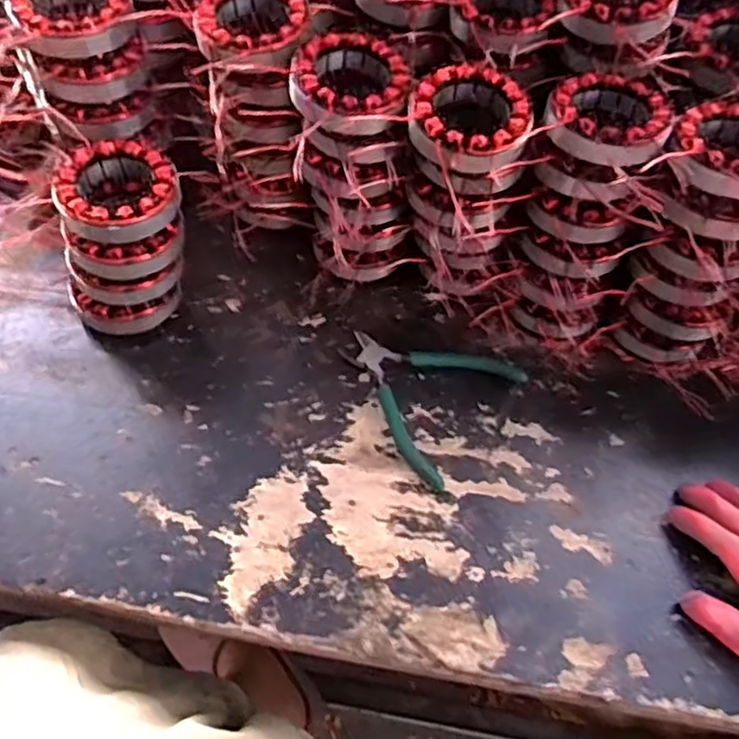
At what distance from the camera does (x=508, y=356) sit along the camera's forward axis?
0.58 meters

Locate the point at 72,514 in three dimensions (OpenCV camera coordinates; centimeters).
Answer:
(-21.1, 10.4, 48.6)

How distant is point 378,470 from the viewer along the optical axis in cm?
52.2

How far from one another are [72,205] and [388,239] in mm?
250

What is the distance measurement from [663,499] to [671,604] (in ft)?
0.27

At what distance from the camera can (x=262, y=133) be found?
22.52 inches

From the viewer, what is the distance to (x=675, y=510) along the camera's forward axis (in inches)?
19.96

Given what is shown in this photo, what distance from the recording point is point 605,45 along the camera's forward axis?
1.703 feet

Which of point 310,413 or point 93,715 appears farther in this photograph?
point 310,413

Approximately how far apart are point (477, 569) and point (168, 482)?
0.768ft

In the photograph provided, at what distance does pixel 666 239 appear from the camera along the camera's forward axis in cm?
50.1

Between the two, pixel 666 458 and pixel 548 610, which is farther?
pixel 666 458

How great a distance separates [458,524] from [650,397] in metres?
0.20

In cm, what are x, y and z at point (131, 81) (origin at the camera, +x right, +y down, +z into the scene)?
(-18.7, -22.6, 53.7)

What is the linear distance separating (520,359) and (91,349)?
0.36 meters

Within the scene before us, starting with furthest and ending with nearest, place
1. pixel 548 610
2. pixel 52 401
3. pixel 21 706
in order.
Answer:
pixel 52 401, pixel 548 610, pixel 21 706

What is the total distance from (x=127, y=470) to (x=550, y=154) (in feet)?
1.29

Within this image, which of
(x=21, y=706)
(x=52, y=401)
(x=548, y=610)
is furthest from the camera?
(x=52, y=401)

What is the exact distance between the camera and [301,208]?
613 millimetres

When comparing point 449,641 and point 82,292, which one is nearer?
point 449,641

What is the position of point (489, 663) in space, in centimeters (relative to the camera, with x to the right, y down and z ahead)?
(7.8, 19.1, 44.4)

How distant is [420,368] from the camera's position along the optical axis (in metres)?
0.57

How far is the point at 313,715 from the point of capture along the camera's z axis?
2.497 ft
